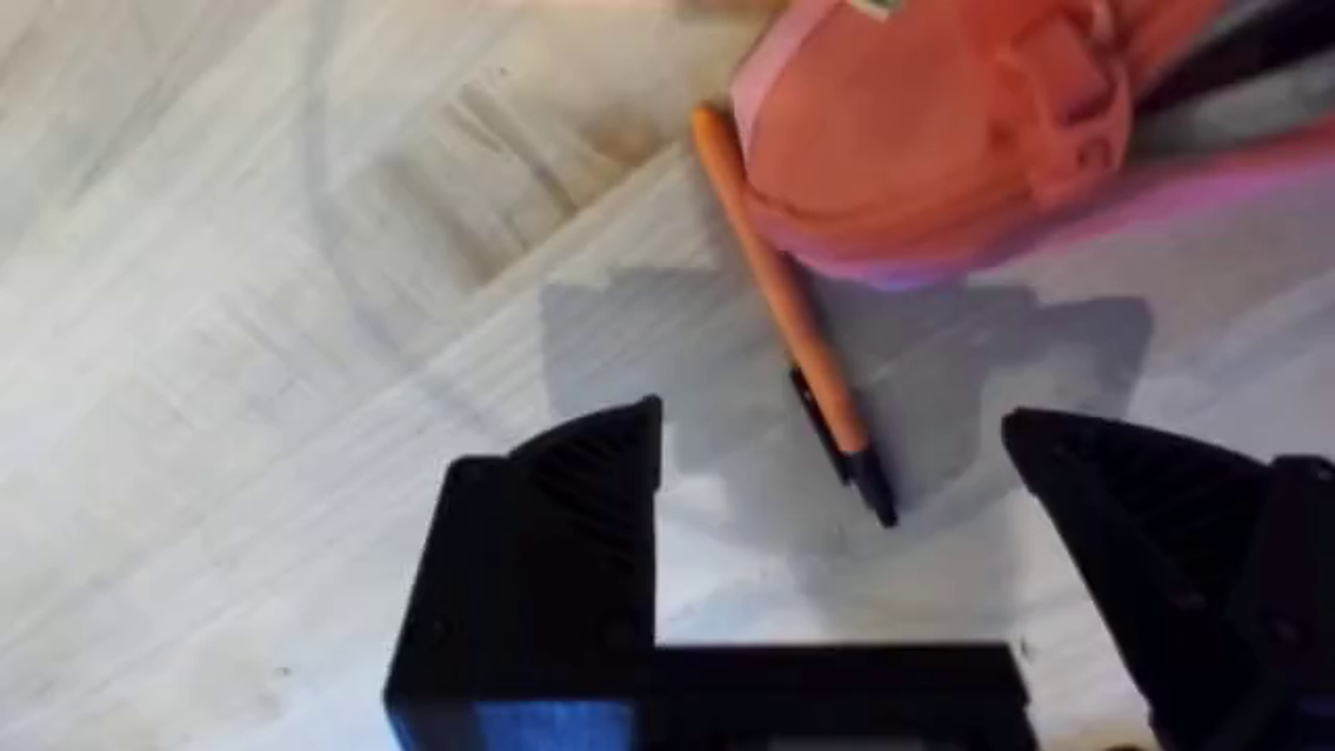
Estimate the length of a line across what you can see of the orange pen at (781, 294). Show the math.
Actual size: about 14.6 cm
Edge pixels: (700, 108), (884, 526)
Size in the image = sqrt((884 - 700)^2 + (526 - 108)^2) = 457 px
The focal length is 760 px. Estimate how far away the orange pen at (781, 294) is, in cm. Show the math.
Depth = focal length * actual size / size in the image = 760 * 14.6 / 457 = 24.3 cm
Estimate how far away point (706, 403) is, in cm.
24.8
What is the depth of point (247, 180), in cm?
22.7
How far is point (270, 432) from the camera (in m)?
0.26
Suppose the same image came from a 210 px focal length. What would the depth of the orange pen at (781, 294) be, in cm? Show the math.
Depth = focal length * actual size / size in the image = 210 * 14.6 / 457 = 6.7 cm
